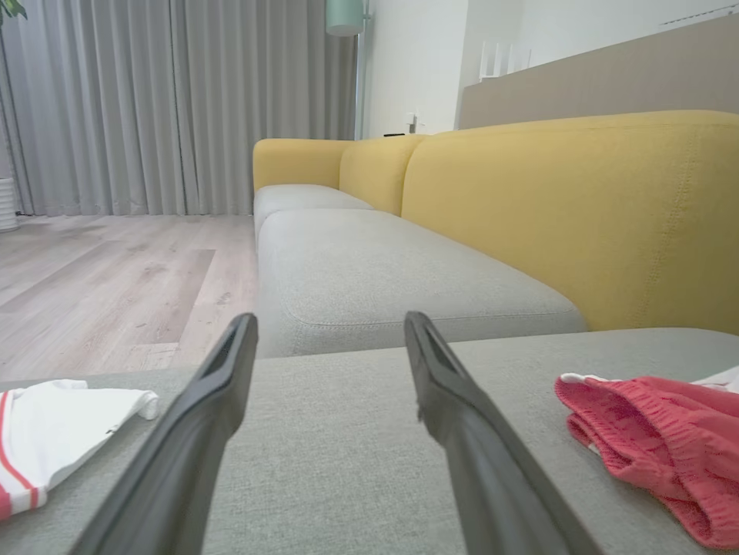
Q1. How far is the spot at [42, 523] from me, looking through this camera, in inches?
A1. about 6.9 inches

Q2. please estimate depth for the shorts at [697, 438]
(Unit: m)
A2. about 0.210 metres

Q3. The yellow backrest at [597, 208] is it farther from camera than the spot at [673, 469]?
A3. yep

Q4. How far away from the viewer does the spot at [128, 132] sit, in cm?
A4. about 299.4 centimetres

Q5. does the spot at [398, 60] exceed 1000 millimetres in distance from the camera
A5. yep

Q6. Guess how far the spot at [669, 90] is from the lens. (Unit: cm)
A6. about 93.2 centimetres

